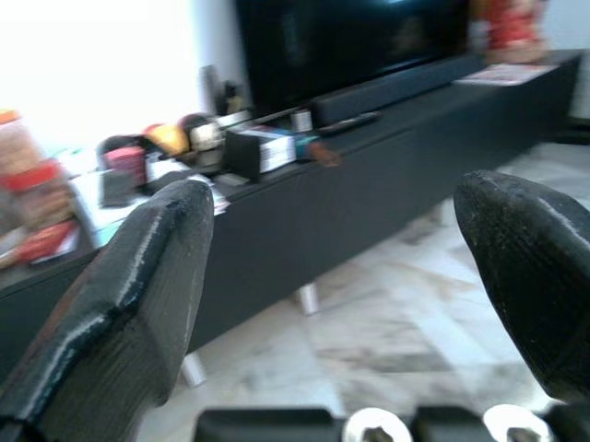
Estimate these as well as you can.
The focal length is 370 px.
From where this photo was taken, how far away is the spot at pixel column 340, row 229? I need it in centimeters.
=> 94.8 centimeters
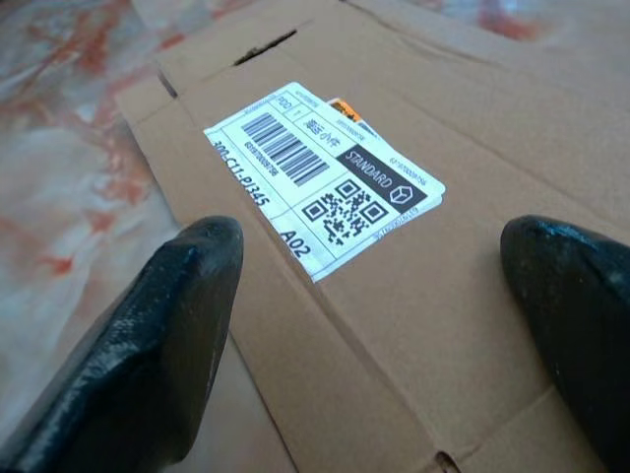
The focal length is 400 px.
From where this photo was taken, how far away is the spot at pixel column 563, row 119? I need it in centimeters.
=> 13.2 centimeters
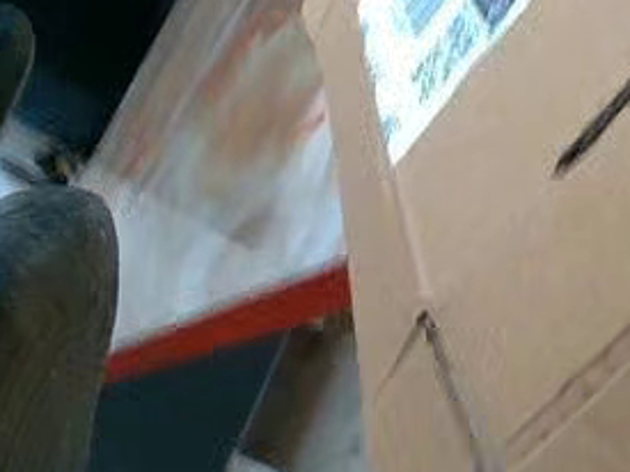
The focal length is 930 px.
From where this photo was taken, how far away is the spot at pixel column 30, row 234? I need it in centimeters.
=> 7.9 centimeters
